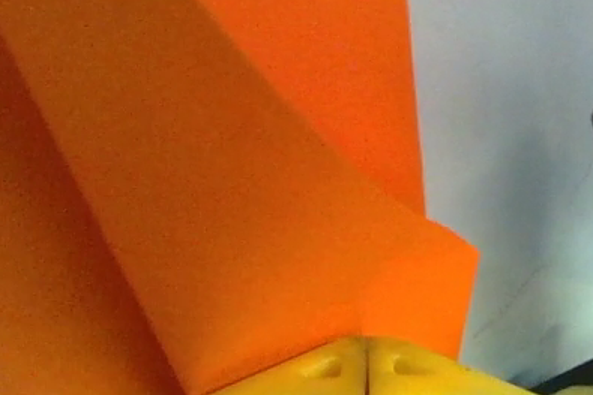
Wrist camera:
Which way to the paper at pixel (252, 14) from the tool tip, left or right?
left
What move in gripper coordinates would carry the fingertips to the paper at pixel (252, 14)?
left 17 mm, up 52 mm, forward 17 mm
